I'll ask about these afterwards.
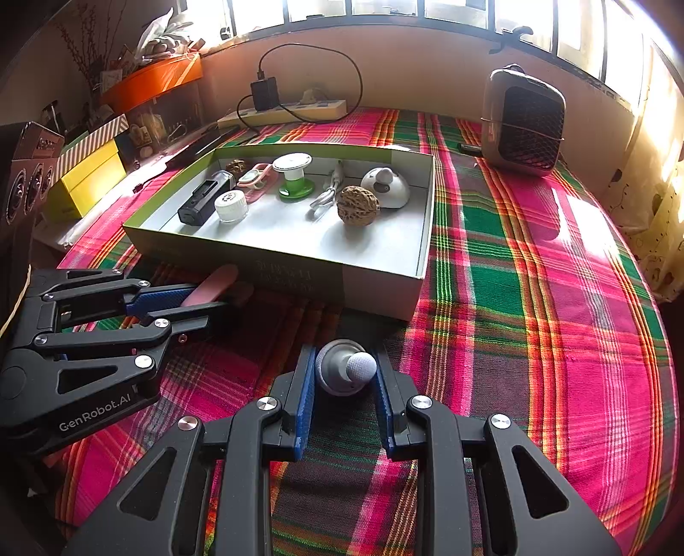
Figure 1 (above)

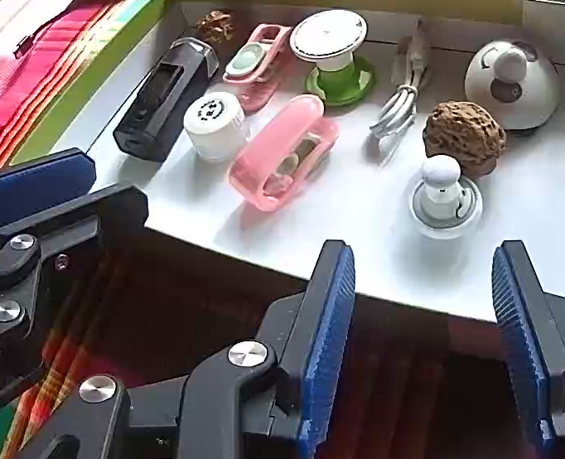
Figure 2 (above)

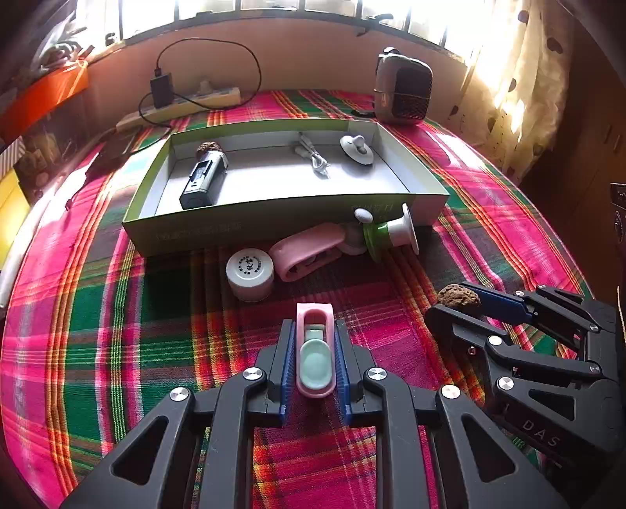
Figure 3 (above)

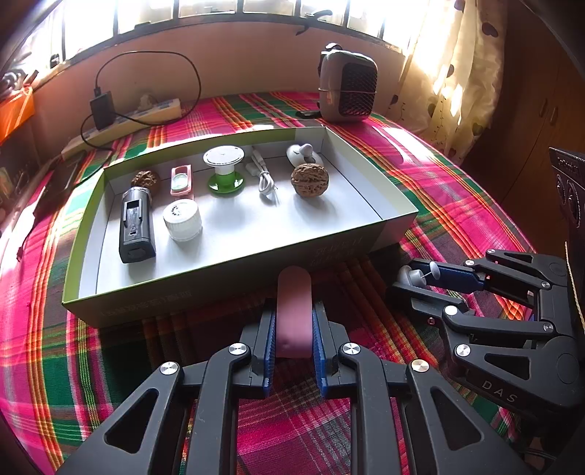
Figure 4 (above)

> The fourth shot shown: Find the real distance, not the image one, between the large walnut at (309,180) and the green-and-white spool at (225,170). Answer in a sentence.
The large walnut at (309,180) and the green-and-white spool at (225,170) sit about 7.0 cm from each other.
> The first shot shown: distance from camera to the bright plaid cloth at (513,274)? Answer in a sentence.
The range from the camera to the bright plaid cloth at (513,274) is 15.6 cm.
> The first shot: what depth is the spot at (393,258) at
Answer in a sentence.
Along the camera's viewing axis, the spot at (393,258) is 16.9 cm out.
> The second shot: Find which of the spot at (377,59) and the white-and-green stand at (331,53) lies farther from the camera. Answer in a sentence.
Of the spot at (377,59) and the white-and-green stand at (331,53), the one with the larger depth is the spot at (377,59).
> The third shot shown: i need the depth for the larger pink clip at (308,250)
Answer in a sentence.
Relative to the camera, the larger pink clip at (308,250) sits at a depth of 13.6 cm.
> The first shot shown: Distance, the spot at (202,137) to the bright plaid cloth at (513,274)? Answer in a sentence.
The distance of the spot at (202,137) from the bright plaid cloth at (513,274) is about 52.6 cm.
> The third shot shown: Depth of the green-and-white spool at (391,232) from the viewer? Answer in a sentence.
The camera sees the green-and-white spool at (391,232) at a depth of 14.4 cm.
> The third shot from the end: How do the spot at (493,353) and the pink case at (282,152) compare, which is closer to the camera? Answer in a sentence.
Between the spot at (493,353) and the pink case at (282,152), the one closer to the camera is the spot at (493,353).
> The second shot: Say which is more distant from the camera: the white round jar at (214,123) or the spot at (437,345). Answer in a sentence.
Between the white round jar at (214,123) and the spot at (437,345), the more distant from the lens is the white round jar at (214,123).
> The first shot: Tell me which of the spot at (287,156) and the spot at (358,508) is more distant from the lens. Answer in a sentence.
When the spot at (287,156) and the spot at (358,508) are compared by camera distance, the farther is the spot at (287,156).
